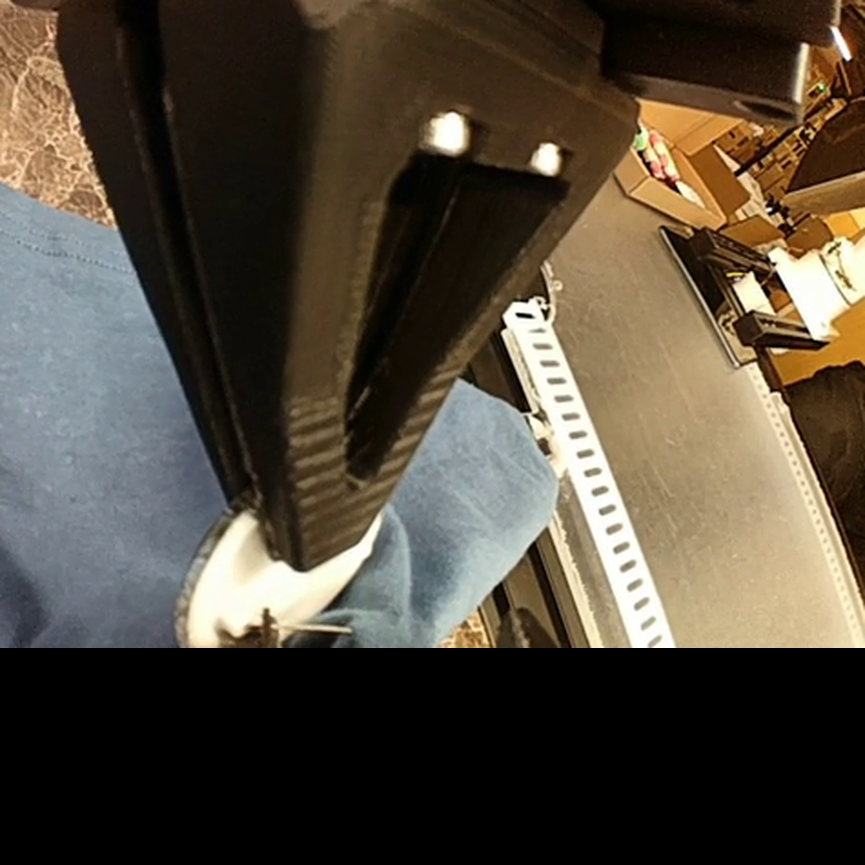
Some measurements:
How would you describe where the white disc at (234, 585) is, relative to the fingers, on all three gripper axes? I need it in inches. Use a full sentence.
Measured from the fingertips in the gripper frame, the white disc at (234, 585) lies 0.9 in left, 0.8 in up and 0.2 in back.
